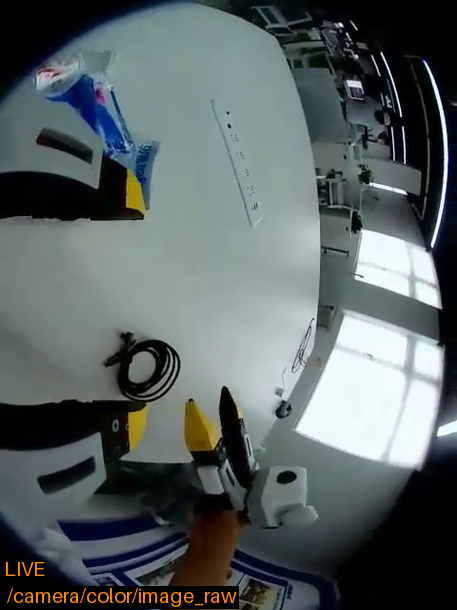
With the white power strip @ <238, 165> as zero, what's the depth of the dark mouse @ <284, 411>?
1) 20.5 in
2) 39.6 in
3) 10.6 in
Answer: 2)
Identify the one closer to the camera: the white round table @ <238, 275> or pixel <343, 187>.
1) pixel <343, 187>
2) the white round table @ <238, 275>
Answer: 2)
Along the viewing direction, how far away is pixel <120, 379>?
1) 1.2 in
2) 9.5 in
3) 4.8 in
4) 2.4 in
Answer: 2)
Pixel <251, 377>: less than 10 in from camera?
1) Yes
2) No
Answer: 2)
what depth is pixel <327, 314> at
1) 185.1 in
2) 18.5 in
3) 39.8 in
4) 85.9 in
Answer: 4)
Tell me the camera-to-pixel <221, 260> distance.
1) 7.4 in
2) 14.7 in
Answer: 2)
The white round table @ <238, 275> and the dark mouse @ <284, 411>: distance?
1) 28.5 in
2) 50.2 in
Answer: 2)
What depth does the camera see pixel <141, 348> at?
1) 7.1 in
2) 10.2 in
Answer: 2)
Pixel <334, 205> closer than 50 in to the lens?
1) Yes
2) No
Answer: 2)
